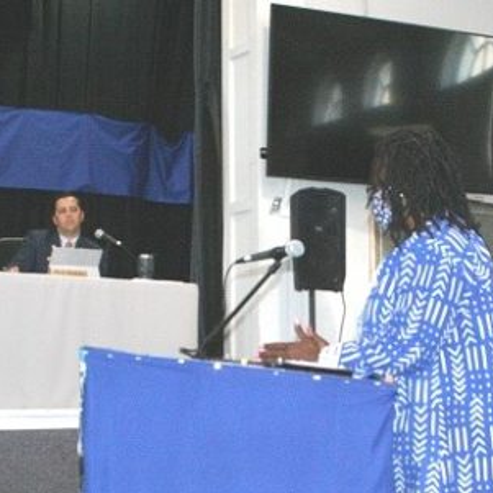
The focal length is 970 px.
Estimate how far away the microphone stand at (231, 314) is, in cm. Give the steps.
Edges: (183, 354), (282, 260)
Real size across the line of sight ~ 30.6 cm
Size in the image = sqrt((282 - 183)**2 + (354 - 260)**2) = 137 px
Distance from the camera = focal length * real size / size in the image = 970 * 30.6 / 137 = 216.7 cm
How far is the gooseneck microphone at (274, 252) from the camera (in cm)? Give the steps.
Edges: (234, 261), (305, 251)
Real size across the line of sight ~ 18.2 cm
Size in the image = sqrt((305 - 234)**2 + (261 - 251)**2) = 72 px
Distance from the camera = focal length * real size / size in the image = 970 * 18.2 / 72 = 245.2 cm
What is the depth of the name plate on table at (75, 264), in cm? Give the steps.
Edges: (48, 259), (100, 262)
Real size across the line of sight ~ 16.6 cm
Size in the image = sqrt((100 - 48)**2 + (262 - 259)**2) = 52 px
Distance from the camera = focal length * real size / size in the image = 970 * 16.6 / 52 = 309.7 cm
